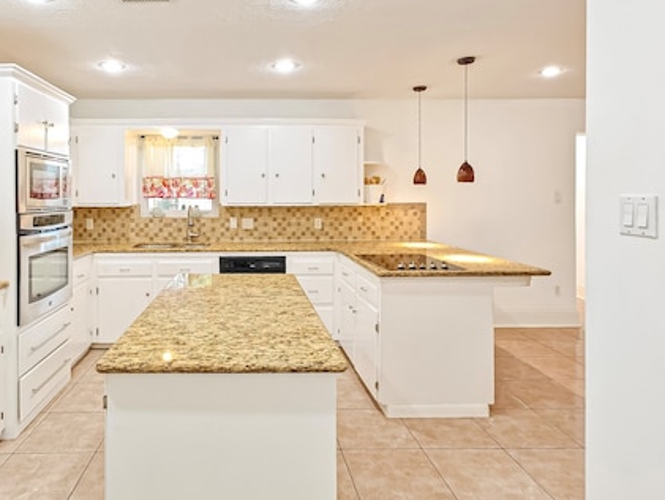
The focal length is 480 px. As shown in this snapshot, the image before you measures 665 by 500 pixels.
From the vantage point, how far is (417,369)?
3.15 meters

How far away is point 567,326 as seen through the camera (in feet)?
17.5

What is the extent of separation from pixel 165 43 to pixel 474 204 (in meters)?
3.53

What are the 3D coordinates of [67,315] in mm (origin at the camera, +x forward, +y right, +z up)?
(3218, -1883, -466)

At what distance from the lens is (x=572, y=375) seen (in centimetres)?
406

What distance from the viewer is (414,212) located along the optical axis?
514 cm

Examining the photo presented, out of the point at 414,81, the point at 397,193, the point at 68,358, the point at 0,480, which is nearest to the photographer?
the point at 0,480

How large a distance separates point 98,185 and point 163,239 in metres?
0.86

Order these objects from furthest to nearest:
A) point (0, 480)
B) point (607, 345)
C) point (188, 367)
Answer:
point (0, 480) > point (607, 345) > point (188, 367)

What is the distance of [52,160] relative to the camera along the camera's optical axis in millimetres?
2833

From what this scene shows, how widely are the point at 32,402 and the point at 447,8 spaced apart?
10.8 ft

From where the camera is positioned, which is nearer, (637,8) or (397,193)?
(637,8)

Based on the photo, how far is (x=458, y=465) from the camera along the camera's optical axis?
2.65 meters

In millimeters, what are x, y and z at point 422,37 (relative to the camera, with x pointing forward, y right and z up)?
(3042, 559, 1354)

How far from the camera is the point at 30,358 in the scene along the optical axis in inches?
106

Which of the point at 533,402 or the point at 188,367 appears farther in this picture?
the point at 533,402

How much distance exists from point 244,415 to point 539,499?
1.65 meters

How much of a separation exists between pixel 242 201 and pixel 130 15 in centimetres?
225

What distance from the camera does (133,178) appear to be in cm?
458

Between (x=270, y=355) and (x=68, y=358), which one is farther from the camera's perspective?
(x=68, y=358)

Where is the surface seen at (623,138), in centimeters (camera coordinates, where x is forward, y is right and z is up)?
(153, 85, 34)

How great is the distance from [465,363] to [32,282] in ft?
8.79

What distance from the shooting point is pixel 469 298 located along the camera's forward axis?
3130 millimetres
